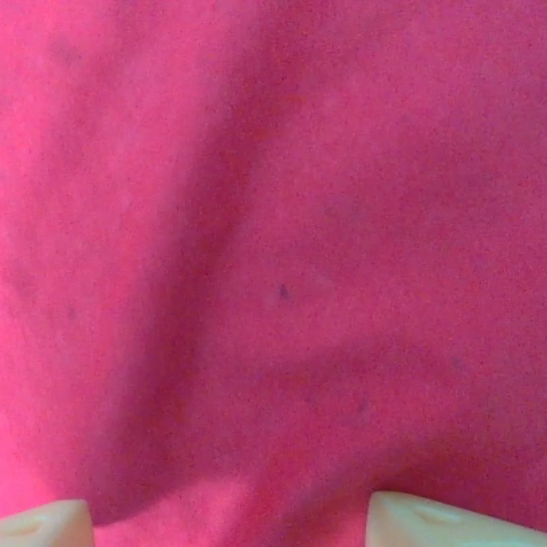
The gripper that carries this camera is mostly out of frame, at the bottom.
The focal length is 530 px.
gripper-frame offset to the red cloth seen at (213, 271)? 0.1 in to the left, 1.5 in up, 0.8 in forward
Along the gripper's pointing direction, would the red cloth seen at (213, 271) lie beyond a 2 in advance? No
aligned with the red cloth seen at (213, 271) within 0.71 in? No
